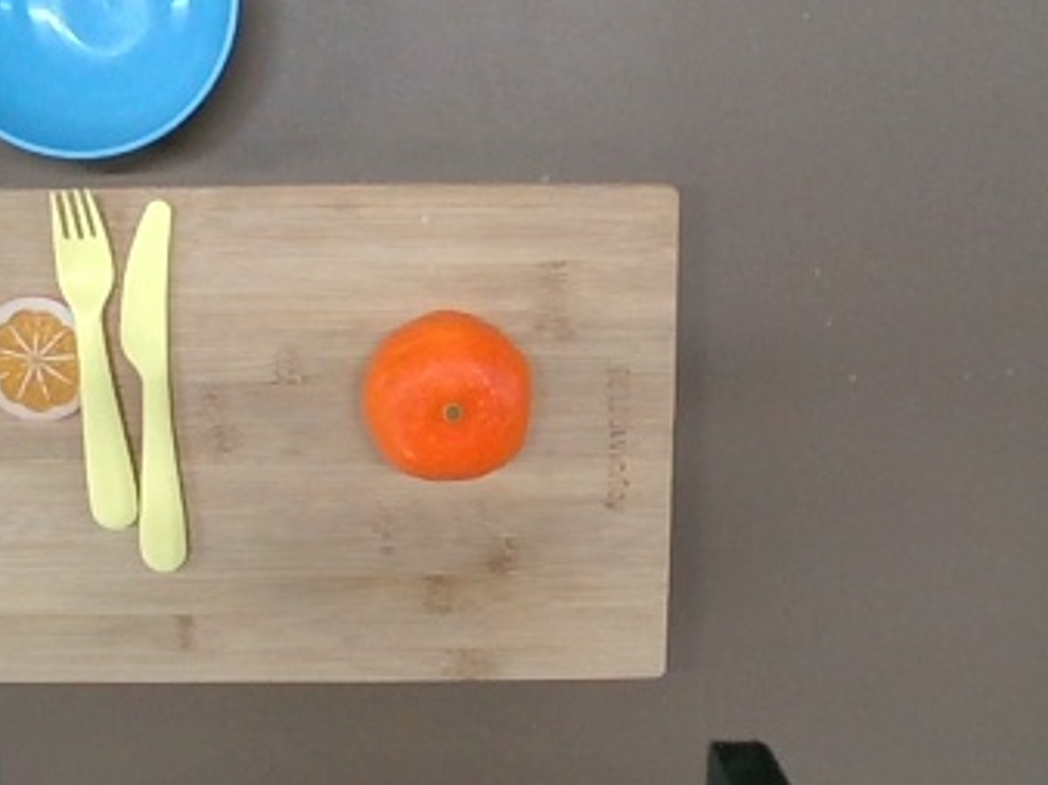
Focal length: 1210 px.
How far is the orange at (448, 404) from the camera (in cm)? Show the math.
Actual size ≈ 7.2 cm
Edges: (448, 311), (448, 479)
Apparent size = 479 − 311 = 168 px
Distance = focal length × actual size ÷ apparent size = 1210 × 7.2 ÷ 168 = 51.9 cm
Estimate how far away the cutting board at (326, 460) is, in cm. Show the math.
Actual size ≈ 23.4 cm
Edges: (324, 186), (328, 676)
Apparent size = √((328 − 324)² + (676 − 186)²) = 490 px
Distance = focal length × actual size ÷ apparent size = 1210 × 23.4 ÷ 490 = 57.8 cm
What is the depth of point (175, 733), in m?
0.593
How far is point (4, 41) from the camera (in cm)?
51.5
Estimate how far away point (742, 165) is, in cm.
55.3
